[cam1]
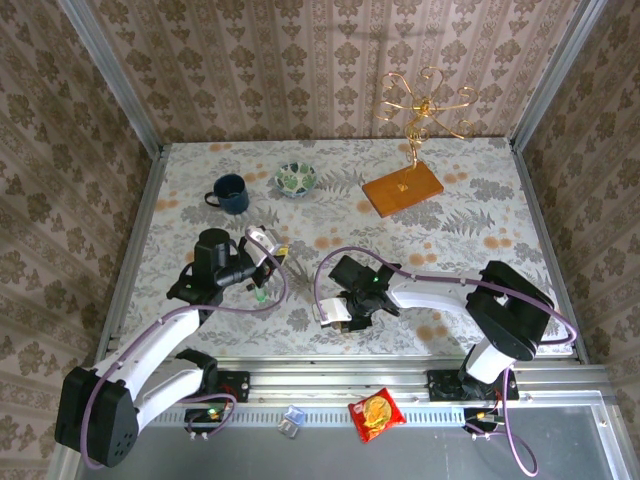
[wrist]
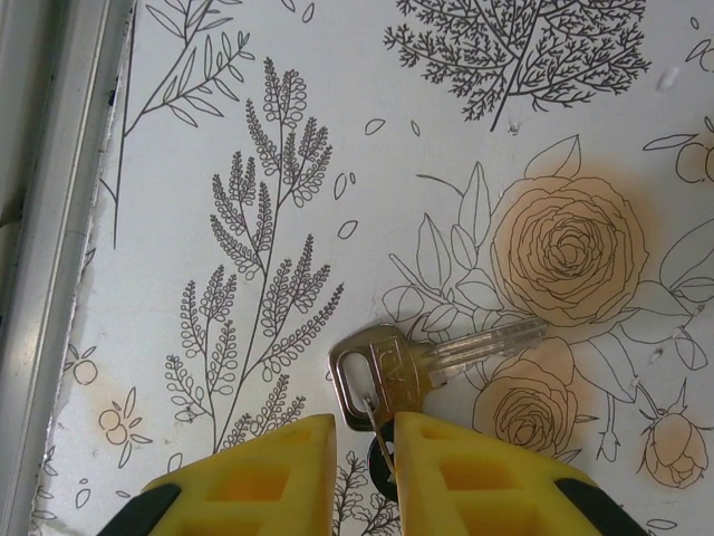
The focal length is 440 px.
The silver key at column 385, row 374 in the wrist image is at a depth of 103 millimetres.
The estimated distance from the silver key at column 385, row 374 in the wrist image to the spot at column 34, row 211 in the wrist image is 93 millimetres.
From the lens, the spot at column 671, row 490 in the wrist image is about 109 millimetres away.
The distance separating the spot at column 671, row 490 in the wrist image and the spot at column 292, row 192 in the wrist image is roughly 120 millimetres.
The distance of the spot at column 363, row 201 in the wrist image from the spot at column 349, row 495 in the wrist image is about 71 millimetres.
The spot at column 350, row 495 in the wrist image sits 106 millimetres from the camera.
